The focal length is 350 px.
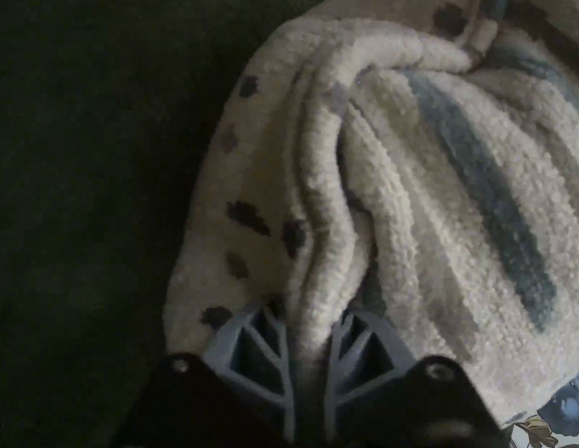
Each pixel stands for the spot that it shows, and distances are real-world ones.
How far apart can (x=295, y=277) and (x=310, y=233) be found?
0.043ft

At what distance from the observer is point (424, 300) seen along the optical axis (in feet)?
0.321

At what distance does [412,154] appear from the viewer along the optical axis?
98 mm

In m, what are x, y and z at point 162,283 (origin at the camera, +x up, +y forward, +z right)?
(-0.024, 0.138, -0.050)

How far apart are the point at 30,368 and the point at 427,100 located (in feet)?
0.502

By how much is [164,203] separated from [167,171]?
12 millimetres

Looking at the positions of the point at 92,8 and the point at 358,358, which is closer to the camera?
the point at 358,358

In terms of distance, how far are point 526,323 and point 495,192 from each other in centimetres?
4.3

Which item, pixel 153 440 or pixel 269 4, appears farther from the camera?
pixel 269 4

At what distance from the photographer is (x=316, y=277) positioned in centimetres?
9.5

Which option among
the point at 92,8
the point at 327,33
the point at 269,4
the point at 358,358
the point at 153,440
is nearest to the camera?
the point at 153,440

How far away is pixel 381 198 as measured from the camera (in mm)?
96

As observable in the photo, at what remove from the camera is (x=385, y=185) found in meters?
0.095

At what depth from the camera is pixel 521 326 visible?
10.0 centimetres

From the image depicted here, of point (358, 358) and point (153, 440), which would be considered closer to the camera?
point (153, 440)

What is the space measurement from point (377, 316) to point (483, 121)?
0.067 metres

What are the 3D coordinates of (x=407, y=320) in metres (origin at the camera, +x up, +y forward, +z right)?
(-0.028, 0.099, 0.034)

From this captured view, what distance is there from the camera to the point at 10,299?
0.102 meters

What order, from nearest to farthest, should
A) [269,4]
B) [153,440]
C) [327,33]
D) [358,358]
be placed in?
[153,440], [358,358], [327,33], [269,4]

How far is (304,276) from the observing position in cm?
9.7

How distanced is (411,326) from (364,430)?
0.044 metres

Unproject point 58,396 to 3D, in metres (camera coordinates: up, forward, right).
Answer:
(-0.061, 0.114, -0.081)

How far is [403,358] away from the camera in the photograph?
78 mm
